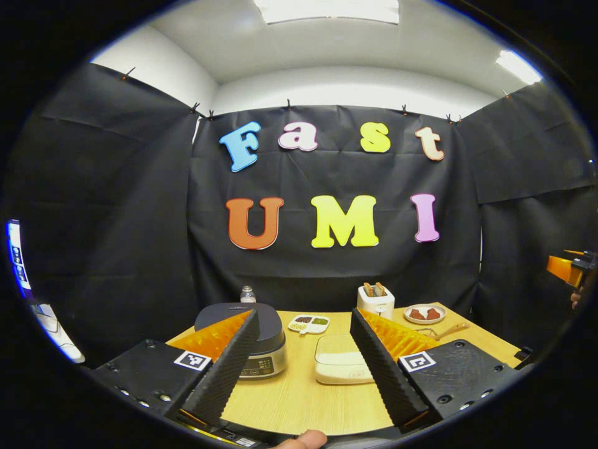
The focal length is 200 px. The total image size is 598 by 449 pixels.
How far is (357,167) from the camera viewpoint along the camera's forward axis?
1.022 meters

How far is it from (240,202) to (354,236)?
63.8 centimetres

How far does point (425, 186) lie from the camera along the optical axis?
957 millimetres

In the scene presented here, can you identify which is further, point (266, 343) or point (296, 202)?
point (296, 202)

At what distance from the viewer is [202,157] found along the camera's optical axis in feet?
3.455

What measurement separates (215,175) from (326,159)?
643mm

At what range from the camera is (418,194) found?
0.960 metres

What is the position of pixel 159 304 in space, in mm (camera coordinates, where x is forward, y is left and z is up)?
(747, 720, -451)

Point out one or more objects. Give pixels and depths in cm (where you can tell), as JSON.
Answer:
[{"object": "compartment dish", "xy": [309, 323], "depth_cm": 72.2}, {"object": "wooden table", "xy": [295, 399]}, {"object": "small bottle", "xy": [248, 294], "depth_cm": 70.6}, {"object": "dark-lidded rice cooker", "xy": [264, 337]}]

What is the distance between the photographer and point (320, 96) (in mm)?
1108

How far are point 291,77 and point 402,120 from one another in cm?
103.0

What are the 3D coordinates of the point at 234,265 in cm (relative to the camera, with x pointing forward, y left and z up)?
(99.3, 34.4, -24.3)

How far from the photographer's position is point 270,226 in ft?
3.318

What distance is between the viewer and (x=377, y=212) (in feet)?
3.257

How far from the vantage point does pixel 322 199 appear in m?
1.020

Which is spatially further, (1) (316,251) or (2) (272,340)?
(1) (316,251)

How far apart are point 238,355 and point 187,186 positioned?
114.3 cm

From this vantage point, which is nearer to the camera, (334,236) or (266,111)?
(334,236)
